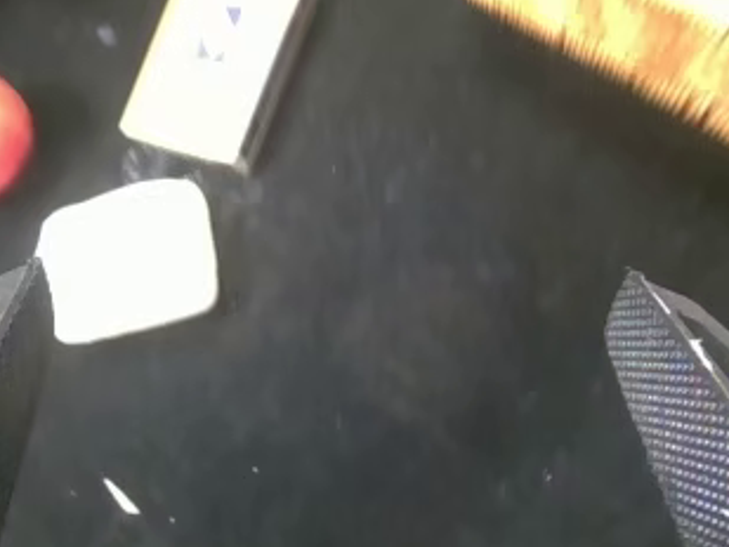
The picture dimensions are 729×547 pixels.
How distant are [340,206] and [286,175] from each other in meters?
0.031

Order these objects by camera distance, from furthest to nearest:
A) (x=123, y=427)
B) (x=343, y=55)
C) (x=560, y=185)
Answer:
(x=343, y=55), (x=123, y=427), (x=560, y=185)

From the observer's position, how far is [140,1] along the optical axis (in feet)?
1.300

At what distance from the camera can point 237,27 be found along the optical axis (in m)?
0.354

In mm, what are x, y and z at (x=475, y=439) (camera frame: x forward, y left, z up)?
(296, -42, -64)

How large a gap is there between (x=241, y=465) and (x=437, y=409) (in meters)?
0.086

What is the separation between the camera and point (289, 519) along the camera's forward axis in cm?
30.5

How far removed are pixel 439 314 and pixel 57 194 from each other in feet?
0.671

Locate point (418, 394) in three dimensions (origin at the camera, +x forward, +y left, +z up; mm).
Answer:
(306, -21, -48)

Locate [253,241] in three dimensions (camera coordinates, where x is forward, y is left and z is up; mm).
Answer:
(343, 50, 14)

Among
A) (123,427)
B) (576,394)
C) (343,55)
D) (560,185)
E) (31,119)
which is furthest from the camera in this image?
(31,119)

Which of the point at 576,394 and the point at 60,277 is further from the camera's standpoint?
the point at 60,277

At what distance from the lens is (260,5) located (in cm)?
35.4

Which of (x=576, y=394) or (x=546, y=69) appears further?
(x=546, y=69)

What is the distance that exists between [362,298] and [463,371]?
0.171ft

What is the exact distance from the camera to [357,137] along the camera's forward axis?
1.127 feet

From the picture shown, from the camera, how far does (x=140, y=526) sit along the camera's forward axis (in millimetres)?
320

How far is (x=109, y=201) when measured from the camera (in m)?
0.346

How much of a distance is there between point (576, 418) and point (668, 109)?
0.405ft

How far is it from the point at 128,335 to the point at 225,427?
67 millimetres

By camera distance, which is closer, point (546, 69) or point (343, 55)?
point (546, 69)

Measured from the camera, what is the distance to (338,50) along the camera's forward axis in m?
0.357

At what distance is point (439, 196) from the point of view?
0.327 metres
